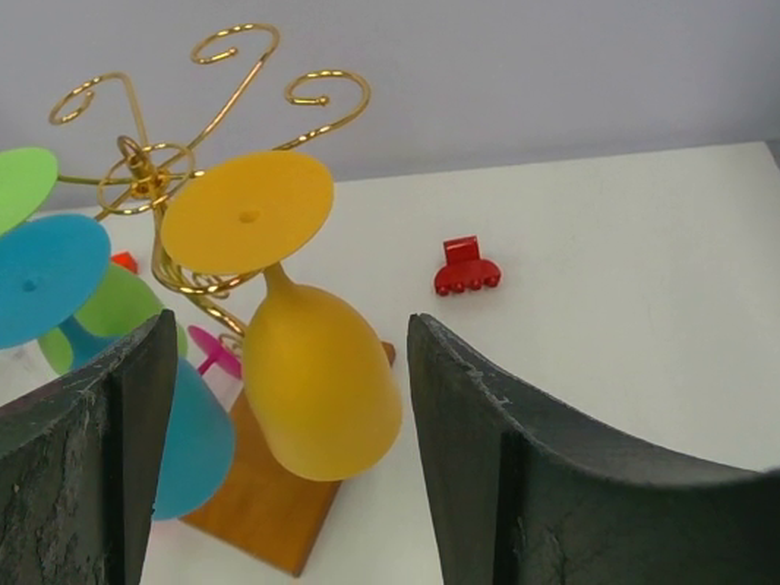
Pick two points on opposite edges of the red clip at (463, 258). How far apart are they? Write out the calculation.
True size ≈ 5.2 cm
Opposite edges: (460, 239), (469, 291)
Size in pixels = √((469 − 460)² + (291 − 239)²) = 53 px
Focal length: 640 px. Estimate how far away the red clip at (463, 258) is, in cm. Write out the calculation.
Distance = focal length × true size / size in pixels = 640 × 5.2 / 53 = 62.8 cm
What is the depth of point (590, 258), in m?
0.61
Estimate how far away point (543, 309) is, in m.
0.59
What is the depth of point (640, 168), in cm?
67.3
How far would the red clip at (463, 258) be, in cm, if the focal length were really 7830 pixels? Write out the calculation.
Distance = focal length × true size / size in pixels = 7830 × 5.2 / 53 = 768.2 cm
